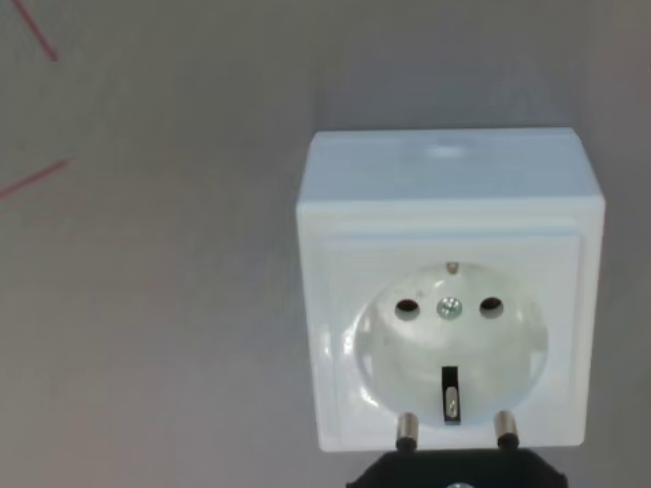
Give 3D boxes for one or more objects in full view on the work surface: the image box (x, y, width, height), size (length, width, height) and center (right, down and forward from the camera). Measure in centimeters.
1. white power socket: [297, 128, 307, 323]; [5.9, 5.9, 5.2]; [2.8, 0.8, 19.0] cm

